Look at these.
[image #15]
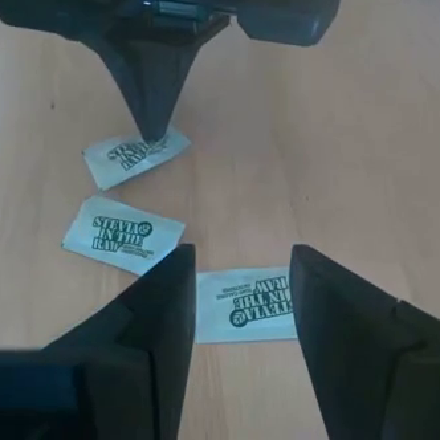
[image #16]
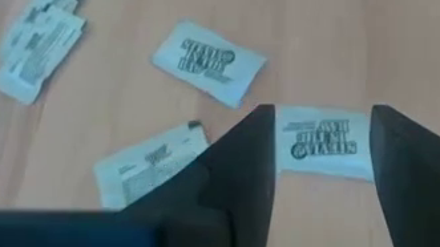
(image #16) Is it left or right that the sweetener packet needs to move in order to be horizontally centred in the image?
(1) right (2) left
2
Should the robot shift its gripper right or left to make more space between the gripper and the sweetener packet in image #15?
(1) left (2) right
2
